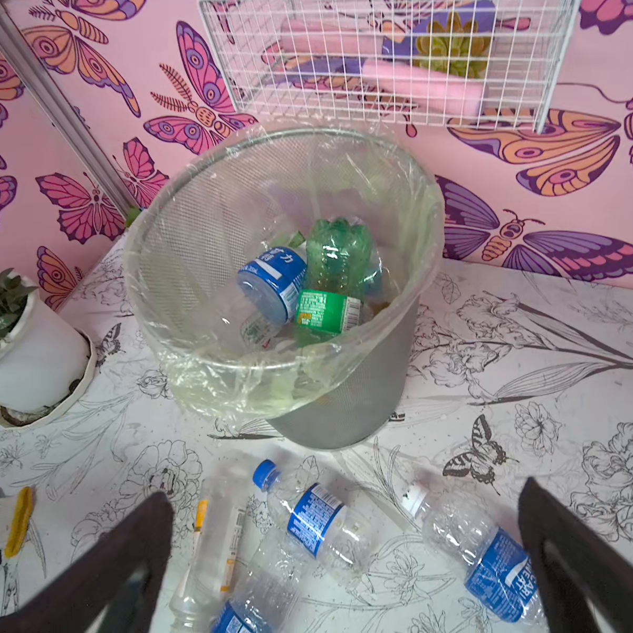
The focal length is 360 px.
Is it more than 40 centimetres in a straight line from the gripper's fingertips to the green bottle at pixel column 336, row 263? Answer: No.
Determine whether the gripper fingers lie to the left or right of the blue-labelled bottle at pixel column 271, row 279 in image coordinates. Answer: right
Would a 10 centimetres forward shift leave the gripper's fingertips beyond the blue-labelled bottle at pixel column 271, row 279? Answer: No.
